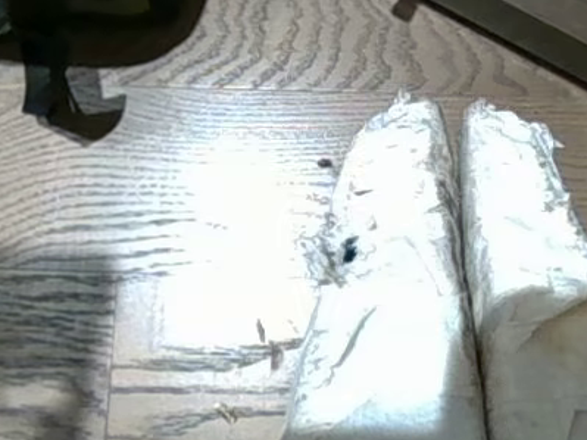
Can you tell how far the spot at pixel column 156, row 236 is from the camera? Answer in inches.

26.6 in

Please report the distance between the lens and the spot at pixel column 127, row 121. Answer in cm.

69.0 cm

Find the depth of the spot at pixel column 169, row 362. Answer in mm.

663 mm

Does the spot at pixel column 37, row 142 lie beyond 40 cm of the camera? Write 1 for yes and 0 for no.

1

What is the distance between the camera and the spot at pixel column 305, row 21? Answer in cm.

68.9 cm

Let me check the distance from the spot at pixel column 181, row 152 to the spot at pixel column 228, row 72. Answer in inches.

2.6 in

